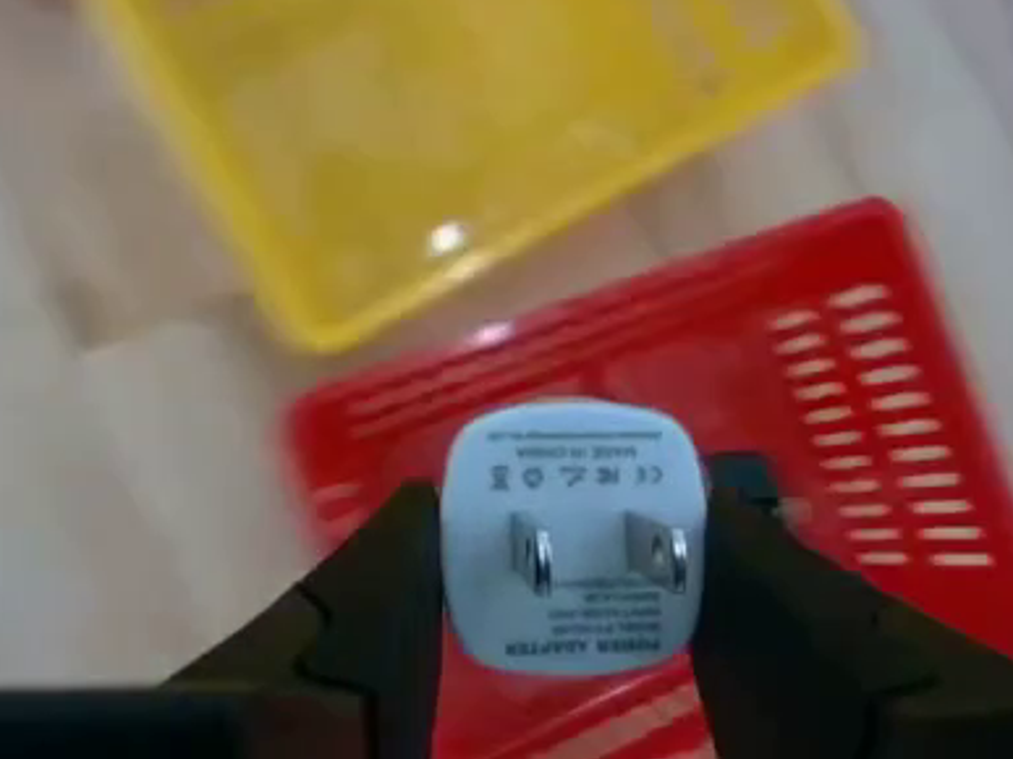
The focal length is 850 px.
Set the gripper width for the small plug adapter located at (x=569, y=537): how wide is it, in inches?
approx. 1.1 inches
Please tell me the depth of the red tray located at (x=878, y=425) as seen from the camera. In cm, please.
approx. 21.9 centimeters
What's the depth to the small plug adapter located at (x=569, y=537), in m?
approx. 0.091 meters
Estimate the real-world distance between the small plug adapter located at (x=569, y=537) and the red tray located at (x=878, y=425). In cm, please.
approx. 15.7 centimeters
